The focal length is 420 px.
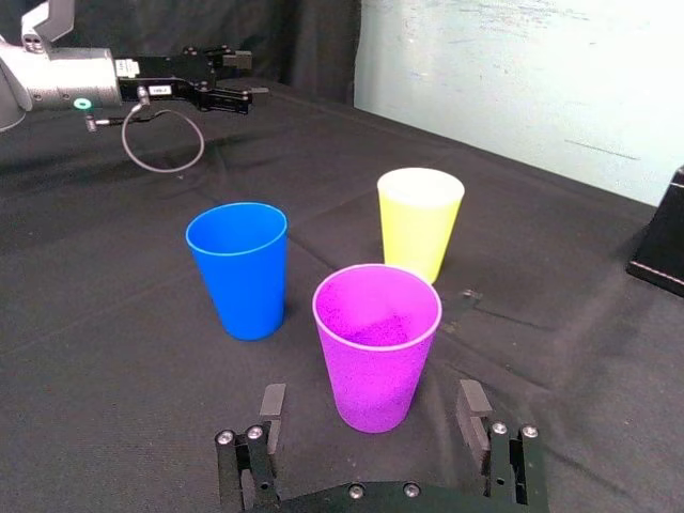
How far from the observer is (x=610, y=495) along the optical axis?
213 mm

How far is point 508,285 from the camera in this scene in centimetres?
34.8

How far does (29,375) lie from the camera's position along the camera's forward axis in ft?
0.898

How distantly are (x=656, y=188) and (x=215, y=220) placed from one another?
707 millimetres

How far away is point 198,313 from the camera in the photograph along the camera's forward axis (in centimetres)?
32.2

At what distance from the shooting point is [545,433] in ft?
0.791

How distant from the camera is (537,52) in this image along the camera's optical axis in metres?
0.732

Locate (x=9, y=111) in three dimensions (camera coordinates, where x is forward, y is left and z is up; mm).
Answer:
(393, 317, 143)

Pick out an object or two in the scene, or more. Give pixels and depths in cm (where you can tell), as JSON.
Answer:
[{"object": "blue cup", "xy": [243, 268], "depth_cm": 25.1}, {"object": "purple cup", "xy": [376, 341]}]

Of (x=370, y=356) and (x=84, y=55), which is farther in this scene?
(x=84, y=55)

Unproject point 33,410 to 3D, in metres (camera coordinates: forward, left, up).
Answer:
(0.253, 0.190, -0.090)

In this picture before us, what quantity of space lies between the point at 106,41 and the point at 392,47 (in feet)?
1.943

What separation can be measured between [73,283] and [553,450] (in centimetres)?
37.5

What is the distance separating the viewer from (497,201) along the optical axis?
0.465 meters

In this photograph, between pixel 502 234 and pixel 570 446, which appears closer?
pixel 570 446

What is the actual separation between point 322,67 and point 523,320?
2.777 feet

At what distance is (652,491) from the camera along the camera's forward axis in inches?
8.47

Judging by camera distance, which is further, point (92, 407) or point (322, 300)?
point (92, 407)
